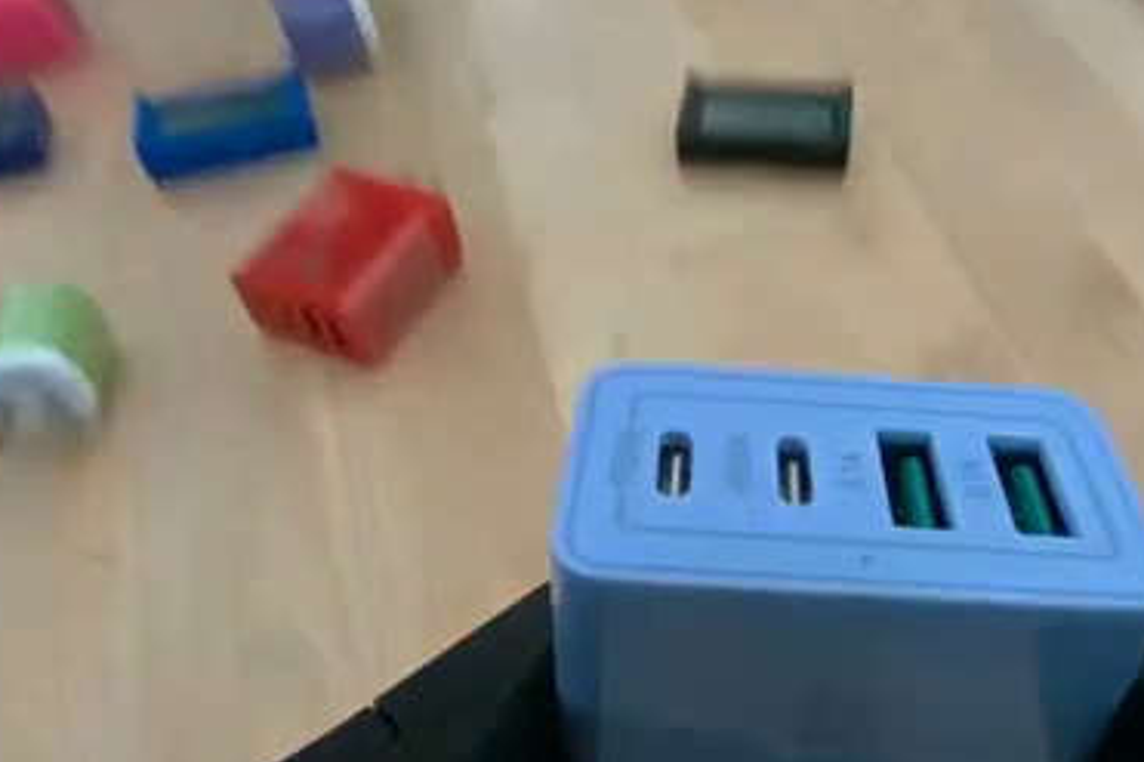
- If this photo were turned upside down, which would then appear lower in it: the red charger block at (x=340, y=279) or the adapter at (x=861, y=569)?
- The red charger block.
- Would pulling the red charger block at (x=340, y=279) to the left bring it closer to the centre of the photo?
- No.
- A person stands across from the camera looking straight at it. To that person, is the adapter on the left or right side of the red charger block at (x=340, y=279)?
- Left.
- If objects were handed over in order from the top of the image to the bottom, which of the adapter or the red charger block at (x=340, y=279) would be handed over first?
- The red charger block.
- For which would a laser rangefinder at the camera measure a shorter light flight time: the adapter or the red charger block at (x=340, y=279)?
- The adapter.
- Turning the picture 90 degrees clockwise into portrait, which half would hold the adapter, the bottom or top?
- Bottom.
